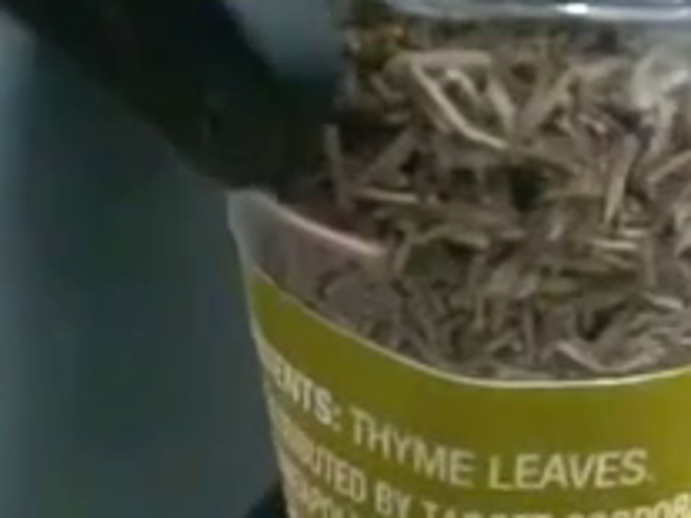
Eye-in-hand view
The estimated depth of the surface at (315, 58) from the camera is 4.8 centimetres.
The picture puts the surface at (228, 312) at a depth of 35.9 centimetres.
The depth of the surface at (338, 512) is 7.1 centimetres.
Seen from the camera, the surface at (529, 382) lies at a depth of 6.1 centimetres.
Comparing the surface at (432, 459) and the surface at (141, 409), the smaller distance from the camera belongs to the surface at (432, 459).
